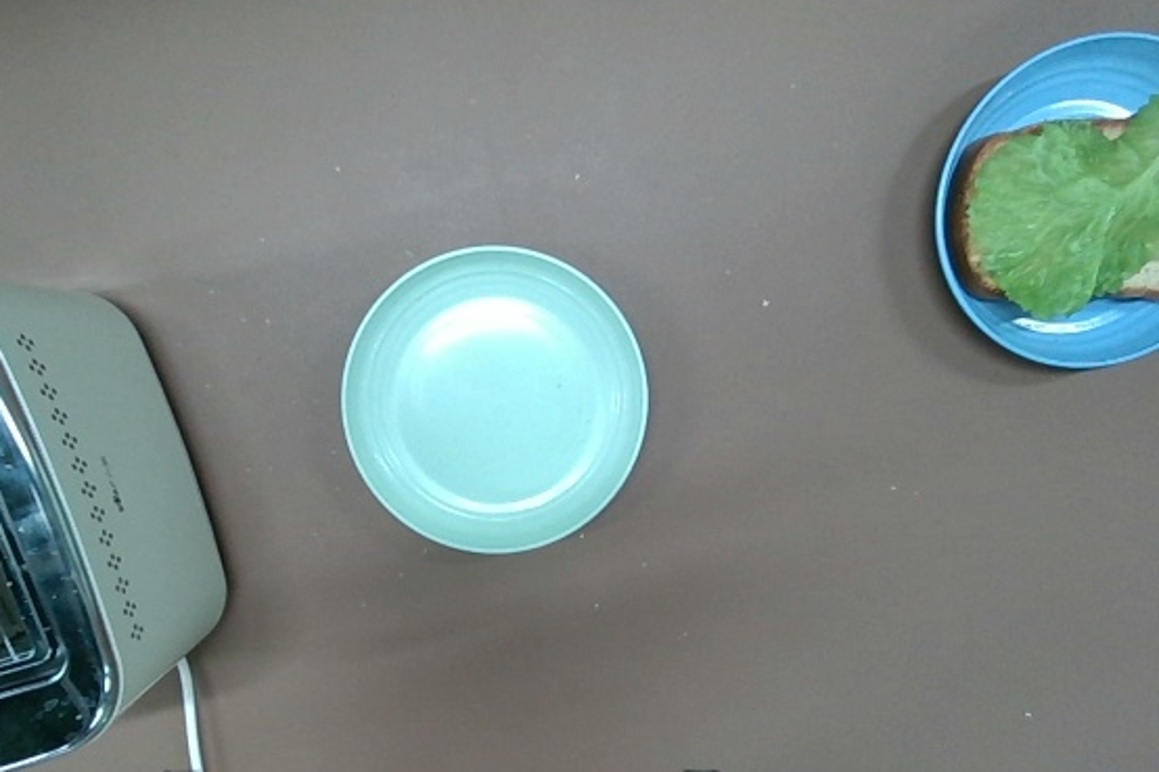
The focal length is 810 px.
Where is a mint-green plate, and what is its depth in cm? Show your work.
Location: (494, 398)
Edges: (342, 399), (649, 399)
Span in pixels = 649 - 342 = 307 px
Actual span ≈ 20.0 cm
Distance from the camera = focal length * actual span / span in pixels = 810 * 20.0 / 307 = 52.8 cm
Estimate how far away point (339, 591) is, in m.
0.574
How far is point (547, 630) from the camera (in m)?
0.576
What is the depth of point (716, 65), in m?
0.511
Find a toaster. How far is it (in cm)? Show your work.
Location: (93, 475)
Edges: (25, 287), (25, 766)
Span in pixels = 766 - 287 = 479 px
Actual span ≈ 25.0 cm
Distance from the camera = focal length * actual span / span in pixels = 810 * 25.0 / 479 = 42.3 cm
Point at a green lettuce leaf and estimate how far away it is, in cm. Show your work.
Location: (1076, 203)
Edges: (1060, 120), (1060, 316)
Span in pixels = 316 - 120 = 196 px
Actual span ≈ 11.5 cm
Distance from the camera = focal length * actual span / span in pixels = 810 * 11.5 / 196 = 47.5 cm
